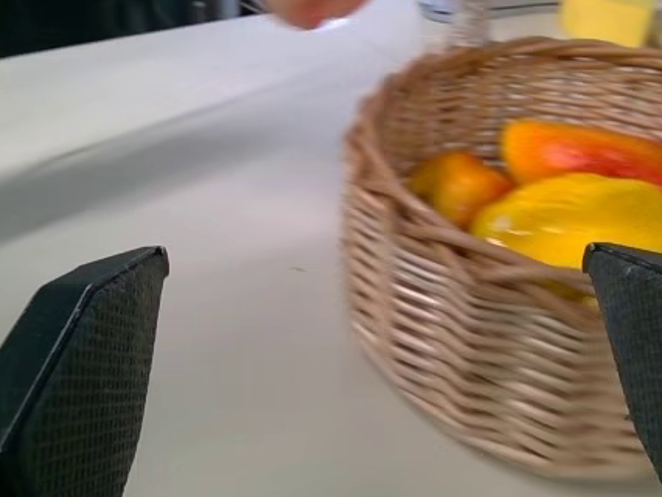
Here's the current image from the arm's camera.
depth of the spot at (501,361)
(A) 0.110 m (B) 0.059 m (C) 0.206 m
(C) 0.206 m
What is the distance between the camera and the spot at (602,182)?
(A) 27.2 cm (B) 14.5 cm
(A) 27.2 cm
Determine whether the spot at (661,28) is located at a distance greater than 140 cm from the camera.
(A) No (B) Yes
(A) No
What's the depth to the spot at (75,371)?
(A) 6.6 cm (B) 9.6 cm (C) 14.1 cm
(A) 6.6 cm
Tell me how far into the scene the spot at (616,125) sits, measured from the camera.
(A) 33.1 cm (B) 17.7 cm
(A) 33.1 cm
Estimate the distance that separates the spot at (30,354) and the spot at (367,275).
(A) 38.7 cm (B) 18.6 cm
(B) 18.6 cm
